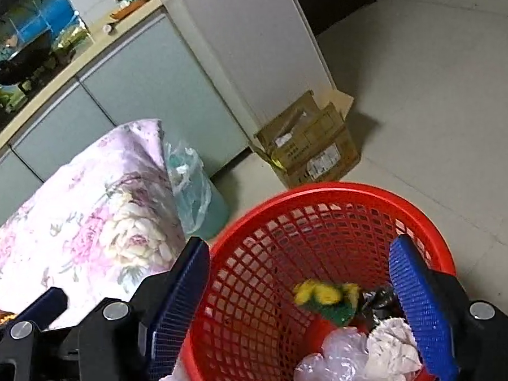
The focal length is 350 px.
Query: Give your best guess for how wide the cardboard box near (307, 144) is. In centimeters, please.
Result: I'd estimate 28.3 cm.
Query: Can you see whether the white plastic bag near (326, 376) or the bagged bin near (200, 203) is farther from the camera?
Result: The bagged bin is the more distant one.
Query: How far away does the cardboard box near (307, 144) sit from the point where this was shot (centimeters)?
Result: It's 107.4 cm away.
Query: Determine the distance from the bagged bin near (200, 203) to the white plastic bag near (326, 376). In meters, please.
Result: 0.945 m or so.
